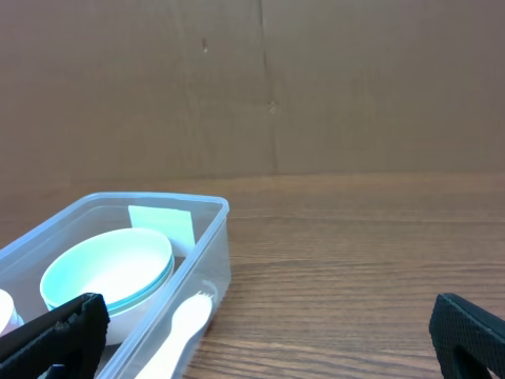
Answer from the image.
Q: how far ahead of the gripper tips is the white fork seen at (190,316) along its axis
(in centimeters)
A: 17.3 centimeters
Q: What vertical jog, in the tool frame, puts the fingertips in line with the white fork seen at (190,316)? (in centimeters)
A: down: 17.5 centimeters
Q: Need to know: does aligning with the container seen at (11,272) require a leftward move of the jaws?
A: yes
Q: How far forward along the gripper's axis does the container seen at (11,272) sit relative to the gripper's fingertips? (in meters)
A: 0.174 meters
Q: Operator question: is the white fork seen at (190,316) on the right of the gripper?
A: no
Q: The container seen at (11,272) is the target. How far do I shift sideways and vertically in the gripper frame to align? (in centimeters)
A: left: 23.1 centimeters / down: 12.5 centimeters
